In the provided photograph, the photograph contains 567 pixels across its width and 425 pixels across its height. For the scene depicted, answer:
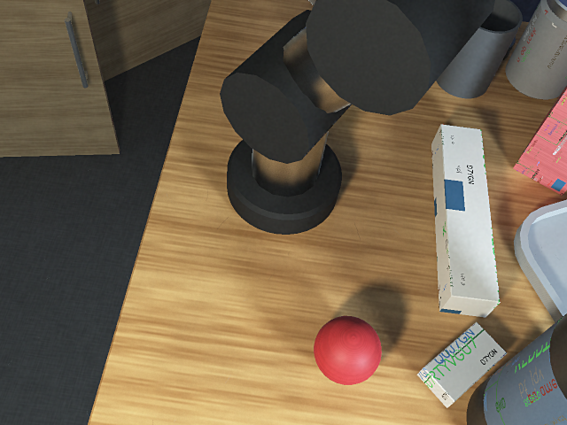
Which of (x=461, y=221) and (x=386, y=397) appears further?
(x=461, y=221)

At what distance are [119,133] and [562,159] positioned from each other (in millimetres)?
1147

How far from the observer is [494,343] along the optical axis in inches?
20.69

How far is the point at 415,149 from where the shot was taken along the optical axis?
66.5 centimetres

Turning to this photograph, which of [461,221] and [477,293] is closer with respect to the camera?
[477,293]

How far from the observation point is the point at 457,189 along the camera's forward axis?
595 mm

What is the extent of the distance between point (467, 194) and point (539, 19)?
0.227m

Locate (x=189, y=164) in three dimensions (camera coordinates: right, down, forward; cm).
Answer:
(-9.9, -5.1, 62.8)

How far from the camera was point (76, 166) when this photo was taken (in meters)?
1.445

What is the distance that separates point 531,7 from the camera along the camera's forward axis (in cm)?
95.4

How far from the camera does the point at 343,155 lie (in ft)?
2.138

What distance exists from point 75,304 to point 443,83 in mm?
899

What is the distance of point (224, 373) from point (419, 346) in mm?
176

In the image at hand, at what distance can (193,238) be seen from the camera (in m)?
0.581

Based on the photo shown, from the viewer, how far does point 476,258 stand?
553 millimetres

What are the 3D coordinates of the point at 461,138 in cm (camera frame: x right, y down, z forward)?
(18.7, -7.8, 63.1)

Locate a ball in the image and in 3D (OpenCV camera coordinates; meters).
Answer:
(347, 350), at (0.051, 0.109, 0.476)
